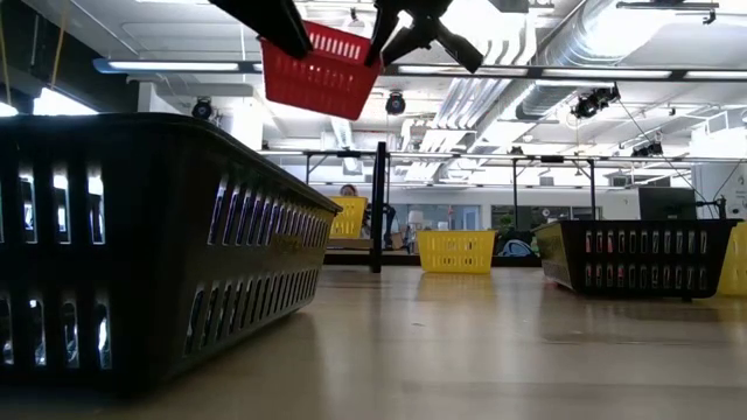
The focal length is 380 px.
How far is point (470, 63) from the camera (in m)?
0.40
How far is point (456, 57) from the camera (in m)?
0.40
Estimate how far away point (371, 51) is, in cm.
40.3
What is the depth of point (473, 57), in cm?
40.0
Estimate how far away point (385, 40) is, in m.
0.39
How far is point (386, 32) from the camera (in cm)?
38.5
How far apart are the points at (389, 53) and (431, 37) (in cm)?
4.7
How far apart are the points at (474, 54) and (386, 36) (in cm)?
9.4
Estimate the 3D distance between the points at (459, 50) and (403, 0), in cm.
7.5
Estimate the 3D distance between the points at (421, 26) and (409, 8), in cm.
2.2
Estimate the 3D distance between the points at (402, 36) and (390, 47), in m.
0.02
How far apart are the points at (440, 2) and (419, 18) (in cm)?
3.3
